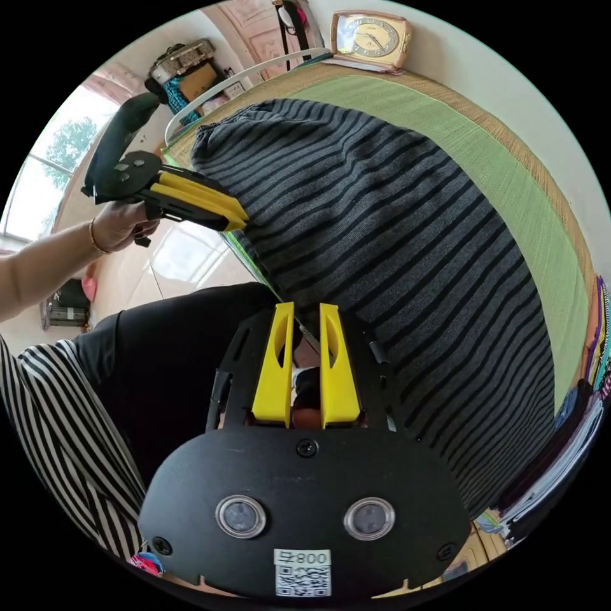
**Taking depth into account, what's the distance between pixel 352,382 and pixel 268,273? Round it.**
7 in.

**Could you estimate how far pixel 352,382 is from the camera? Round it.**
3 in.

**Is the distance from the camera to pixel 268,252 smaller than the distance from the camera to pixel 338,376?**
Nope.

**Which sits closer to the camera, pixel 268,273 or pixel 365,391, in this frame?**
Pixel 365,391.

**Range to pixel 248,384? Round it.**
3 in.

